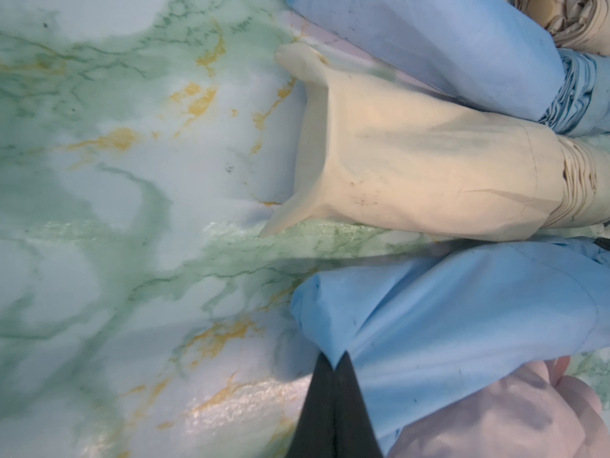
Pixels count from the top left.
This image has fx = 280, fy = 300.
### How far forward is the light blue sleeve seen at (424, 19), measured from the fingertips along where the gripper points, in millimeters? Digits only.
77

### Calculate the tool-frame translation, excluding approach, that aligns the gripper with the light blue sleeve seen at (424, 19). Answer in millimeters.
right: 41, up: 100

